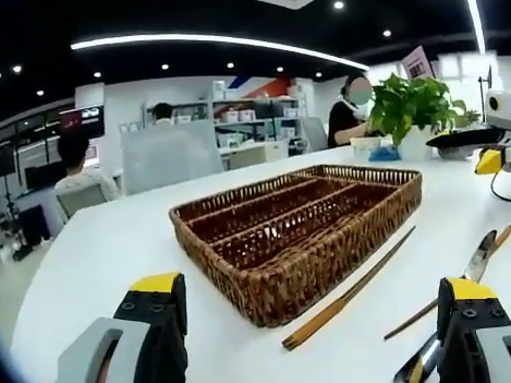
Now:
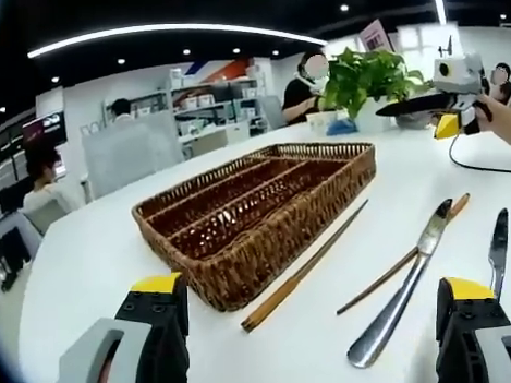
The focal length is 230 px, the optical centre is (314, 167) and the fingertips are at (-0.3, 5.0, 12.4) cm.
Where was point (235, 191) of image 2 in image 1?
[280, 207]
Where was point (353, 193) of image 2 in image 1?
[401, 220]
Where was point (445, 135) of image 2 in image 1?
[488, 170]
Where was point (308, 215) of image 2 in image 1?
[359, 237]
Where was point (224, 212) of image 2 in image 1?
[271, 226]
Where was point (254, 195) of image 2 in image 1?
[302, 212]
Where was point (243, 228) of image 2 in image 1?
[288, 244]
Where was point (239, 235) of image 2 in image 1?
[283, 250]
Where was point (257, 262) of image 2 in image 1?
[306, 280]
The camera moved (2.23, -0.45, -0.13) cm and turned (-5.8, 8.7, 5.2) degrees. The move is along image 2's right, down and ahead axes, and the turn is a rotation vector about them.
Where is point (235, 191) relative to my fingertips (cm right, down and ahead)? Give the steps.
Match in image 1: (280, 207)
Lens distortion: too large to triangulate
Depth by eye ≈ 35.1 cm
Right of the camera ≈ -12.5 cm
Down from the camera ≈ 3.9 cm
From the fingertips = (right, down, depth) - fingertips = (-12.5, 3.9, 35.1) - (-0.3, 5.0, 12.4) = (-12.2, -1.1, 22.7) cm
Between the fingers? no
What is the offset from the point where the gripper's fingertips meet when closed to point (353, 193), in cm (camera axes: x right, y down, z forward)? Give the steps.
Match in image 1: (401, 220)
Lens distortion: too large to triangulate
Depth by eye ≈ 31.5 cm
Right of the camera ≈ 5.5 cm
Down from the camera ≈ 3.7 cm
From the fingertips = (right, down, depth) - fingertips = (5.5, 3.7, 31.5) - (-0.3, 5.0, 12.4) = (5.8, -1.3, 19.1) cm
Between the fingers? no
